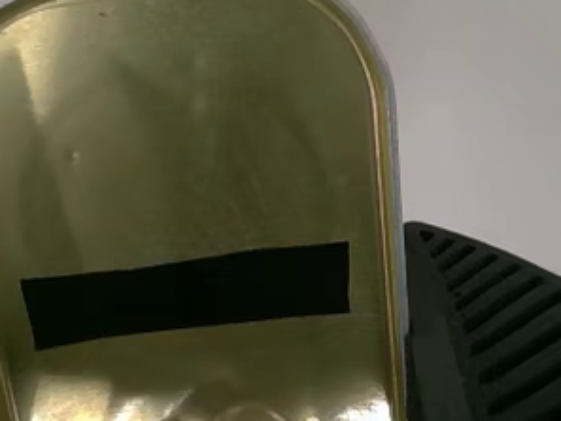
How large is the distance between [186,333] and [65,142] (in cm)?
2.8

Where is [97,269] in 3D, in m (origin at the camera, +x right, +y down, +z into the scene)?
(-0.023, 0.007, 0.092)

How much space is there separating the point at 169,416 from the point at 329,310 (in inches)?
0.97

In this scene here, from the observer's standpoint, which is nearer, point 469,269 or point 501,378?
point 501,378

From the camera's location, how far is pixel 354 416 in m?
0.10

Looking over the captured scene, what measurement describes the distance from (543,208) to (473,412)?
18.9cm

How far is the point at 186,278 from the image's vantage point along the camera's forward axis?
93 millimetres

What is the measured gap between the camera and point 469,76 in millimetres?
246

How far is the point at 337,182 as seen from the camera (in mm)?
93

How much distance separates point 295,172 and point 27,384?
4.3 cm

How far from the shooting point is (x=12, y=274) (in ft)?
0.30

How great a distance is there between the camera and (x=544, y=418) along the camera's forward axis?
0.251 feet

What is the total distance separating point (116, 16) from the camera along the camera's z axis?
3.46 inches

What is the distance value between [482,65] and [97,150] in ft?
0.60

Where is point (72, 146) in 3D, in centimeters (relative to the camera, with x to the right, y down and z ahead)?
(-2.5, -0.8, 9.0)

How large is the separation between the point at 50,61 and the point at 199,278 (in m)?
0.03

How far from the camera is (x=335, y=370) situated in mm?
96

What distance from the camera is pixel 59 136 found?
90mm

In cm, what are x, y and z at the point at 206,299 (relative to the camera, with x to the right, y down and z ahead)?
(-0.9, 1.1, 9.4)
